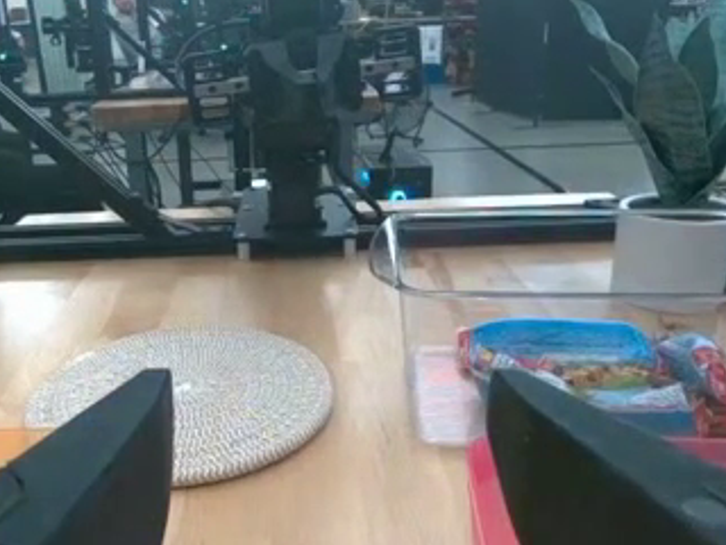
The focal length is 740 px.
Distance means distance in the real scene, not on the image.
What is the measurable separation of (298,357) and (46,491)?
1.458 feet

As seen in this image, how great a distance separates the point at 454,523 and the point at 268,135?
0.420m

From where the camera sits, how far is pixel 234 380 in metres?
0.478

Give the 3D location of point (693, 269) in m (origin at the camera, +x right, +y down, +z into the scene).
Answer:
(0.243, -0.002, 0.580)

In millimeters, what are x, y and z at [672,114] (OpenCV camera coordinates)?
(223, -115, 567)

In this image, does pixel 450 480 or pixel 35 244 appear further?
pixel 35 244

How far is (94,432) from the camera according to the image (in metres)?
0.078

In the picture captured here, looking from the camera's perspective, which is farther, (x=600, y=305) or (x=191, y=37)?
(x=191, y=37)

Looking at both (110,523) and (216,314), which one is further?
(216,314)

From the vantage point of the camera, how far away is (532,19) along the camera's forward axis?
4653mm

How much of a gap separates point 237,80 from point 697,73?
0.336 metres

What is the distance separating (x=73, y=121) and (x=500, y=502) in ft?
5.991

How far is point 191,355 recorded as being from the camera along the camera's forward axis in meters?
0.509

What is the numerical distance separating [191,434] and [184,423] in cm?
1.3

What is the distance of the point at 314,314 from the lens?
0.597 meters

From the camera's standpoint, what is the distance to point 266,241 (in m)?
0.716

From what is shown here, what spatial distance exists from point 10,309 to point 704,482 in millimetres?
628

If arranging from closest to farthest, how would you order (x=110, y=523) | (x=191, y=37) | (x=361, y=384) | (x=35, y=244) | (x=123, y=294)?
(x=110, y=523) < (x=361, y=384) < (x=191, y=37) < (x=123, y=294) < (x=35, y=244)

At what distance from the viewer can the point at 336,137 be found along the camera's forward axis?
706 millimetres

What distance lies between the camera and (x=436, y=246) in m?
0.760

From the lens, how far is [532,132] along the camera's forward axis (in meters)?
4.742

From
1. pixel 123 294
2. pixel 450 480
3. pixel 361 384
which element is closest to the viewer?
pixel 450 480

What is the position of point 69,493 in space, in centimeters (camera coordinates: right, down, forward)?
(-2.7, 2.0, 6.4)
